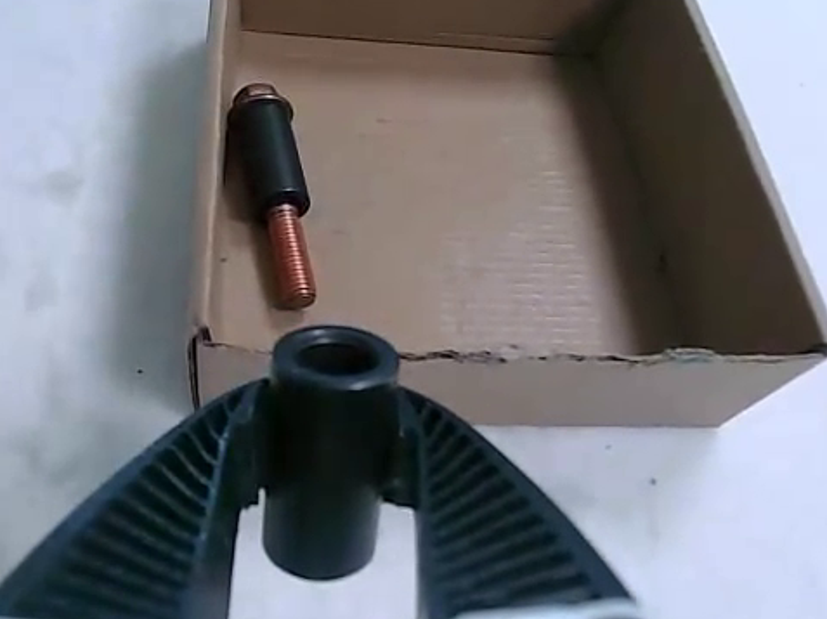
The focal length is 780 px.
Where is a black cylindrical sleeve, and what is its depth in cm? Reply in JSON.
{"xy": [332, 458], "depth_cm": 12.4}
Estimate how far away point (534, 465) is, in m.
0.22
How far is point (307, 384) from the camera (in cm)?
12.0
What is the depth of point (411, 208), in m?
0.27
